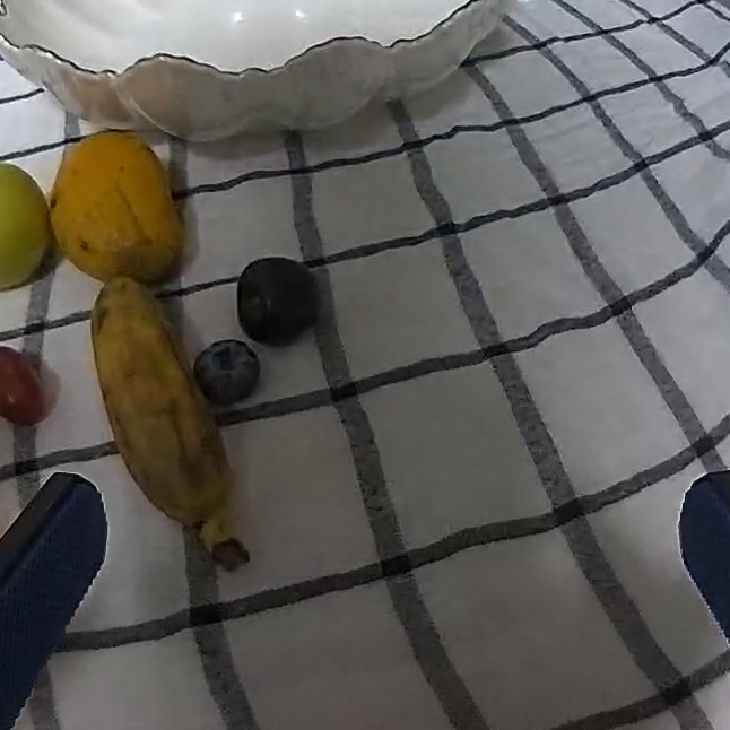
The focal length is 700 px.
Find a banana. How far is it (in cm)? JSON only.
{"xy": [165, 432], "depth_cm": 18.3}
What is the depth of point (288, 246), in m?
0.266
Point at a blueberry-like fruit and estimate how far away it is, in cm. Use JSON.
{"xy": [278, 294], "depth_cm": 22.3}
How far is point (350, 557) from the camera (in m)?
0.181
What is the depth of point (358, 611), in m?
0.170
